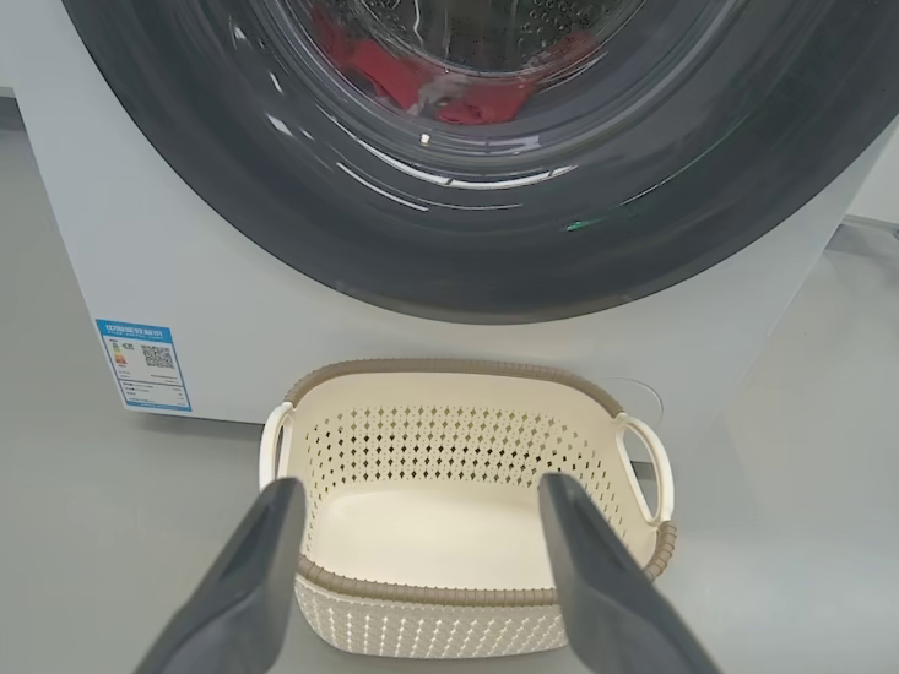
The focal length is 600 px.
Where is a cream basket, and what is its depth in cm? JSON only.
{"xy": [420, 440], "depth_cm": 47.6}
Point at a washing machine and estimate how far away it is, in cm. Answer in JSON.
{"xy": [475, 158], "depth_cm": 34.4}
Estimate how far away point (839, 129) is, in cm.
28.3
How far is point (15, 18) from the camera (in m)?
0.290
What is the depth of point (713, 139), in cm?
31.4
